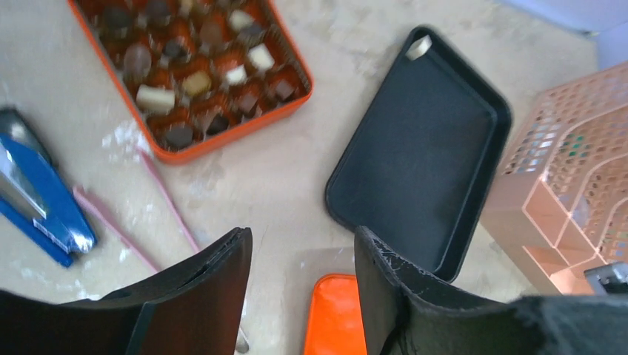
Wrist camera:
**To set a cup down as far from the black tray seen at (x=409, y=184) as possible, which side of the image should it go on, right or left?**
left

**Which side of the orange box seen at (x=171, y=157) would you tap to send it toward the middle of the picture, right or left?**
left

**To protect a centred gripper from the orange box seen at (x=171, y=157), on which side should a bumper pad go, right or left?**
left

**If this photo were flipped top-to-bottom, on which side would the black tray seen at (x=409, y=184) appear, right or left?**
right

